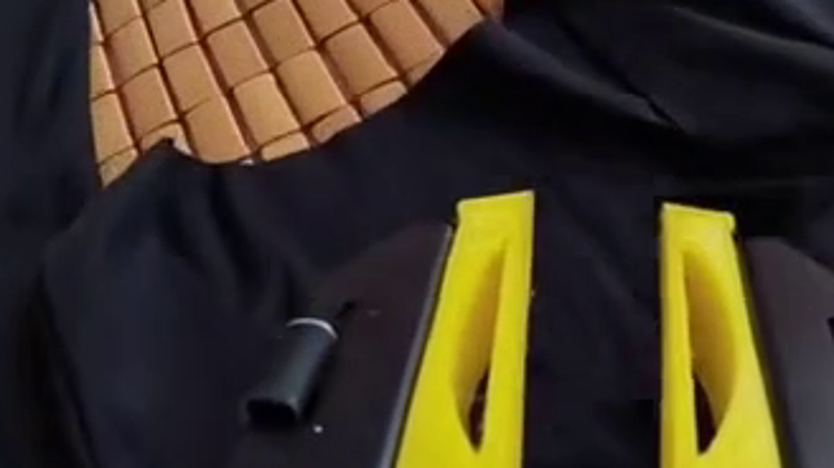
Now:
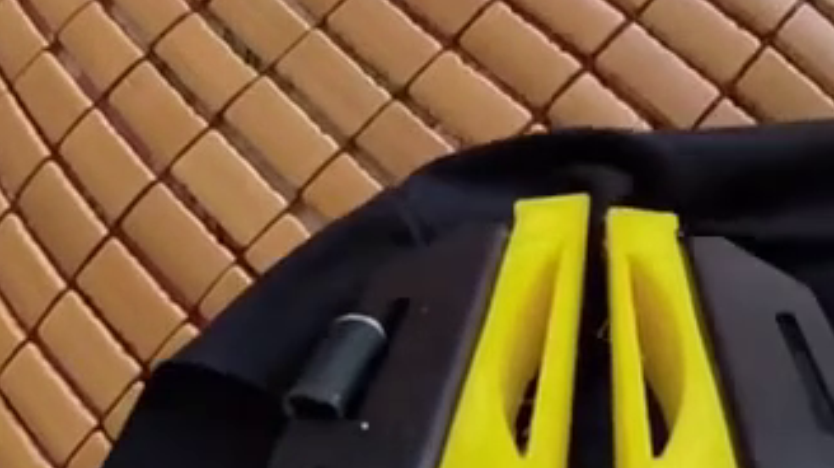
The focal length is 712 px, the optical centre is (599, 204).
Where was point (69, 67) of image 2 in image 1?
out of view
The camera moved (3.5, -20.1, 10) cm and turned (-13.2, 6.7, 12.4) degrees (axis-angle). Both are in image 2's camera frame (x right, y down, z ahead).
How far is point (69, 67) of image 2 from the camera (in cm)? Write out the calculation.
Same point in image 1: out of view, so can't triangulate
Depth by eye ≈ 23.3 cm
